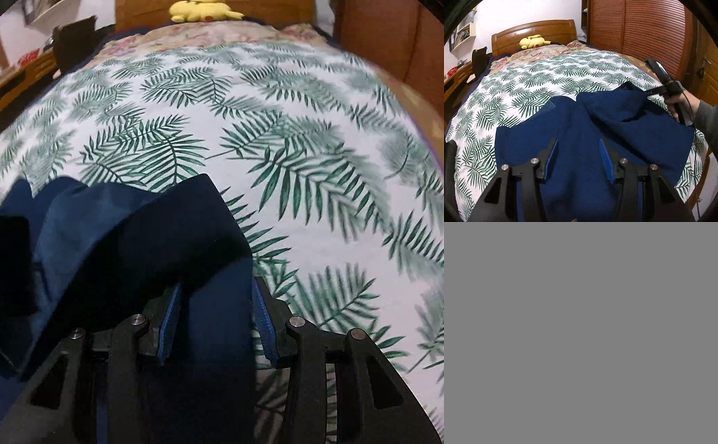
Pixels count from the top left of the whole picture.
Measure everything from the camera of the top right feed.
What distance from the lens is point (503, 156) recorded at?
169 mm

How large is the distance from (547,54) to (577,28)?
108.5 cm

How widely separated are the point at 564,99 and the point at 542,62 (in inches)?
24.72

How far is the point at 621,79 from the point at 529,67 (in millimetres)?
566

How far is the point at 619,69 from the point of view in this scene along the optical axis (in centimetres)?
56.4

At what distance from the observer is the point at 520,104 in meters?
0.34

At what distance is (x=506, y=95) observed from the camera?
1.244 ft

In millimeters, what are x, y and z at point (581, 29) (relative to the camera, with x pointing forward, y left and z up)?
(1535, -24, 1612)

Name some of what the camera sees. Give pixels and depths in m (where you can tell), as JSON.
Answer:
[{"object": "large navy blue garment", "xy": [574, 126], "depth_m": 0.235}, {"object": "leaf-print bed cover", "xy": [539, 81], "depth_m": 0.467}, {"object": "wooden headboard", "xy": [533, 32], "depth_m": 1.164}, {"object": "slatted wooden wardrobe", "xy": [641, 27]}, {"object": "yellow plush toy", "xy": [533, 41], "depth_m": 1.127}]

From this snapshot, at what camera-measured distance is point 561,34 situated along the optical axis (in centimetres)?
137.2

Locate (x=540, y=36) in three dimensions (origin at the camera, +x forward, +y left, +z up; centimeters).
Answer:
(120.1, 59.8, 117.5)

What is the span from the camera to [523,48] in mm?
1098

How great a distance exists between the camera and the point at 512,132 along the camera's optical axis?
0.22 metres

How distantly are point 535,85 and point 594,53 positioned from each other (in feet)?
2.05

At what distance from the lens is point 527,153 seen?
0.621 ft

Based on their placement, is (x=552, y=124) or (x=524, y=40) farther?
(x=524, y=40)

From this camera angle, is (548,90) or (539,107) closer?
(539,107)

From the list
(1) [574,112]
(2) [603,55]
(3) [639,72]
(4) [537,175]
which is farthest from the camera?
(2) [603,55]
